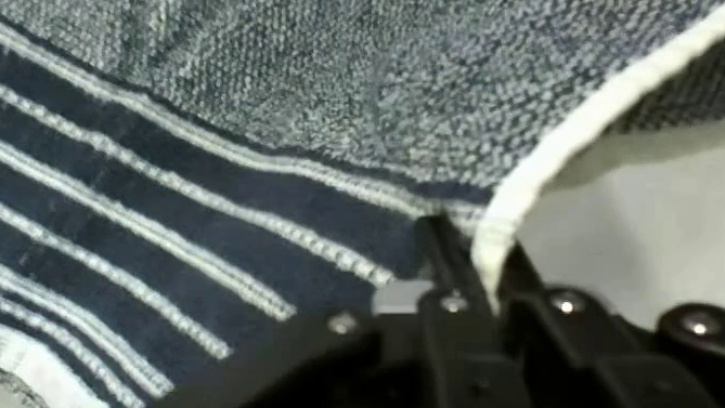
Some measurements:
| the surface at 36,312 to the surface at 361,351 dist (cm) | 19.5 |
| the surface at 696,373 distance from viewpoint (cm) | 11.8 |
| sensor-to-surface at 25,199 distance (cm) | 28.5 |
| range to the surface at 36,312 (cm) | 27.4 |
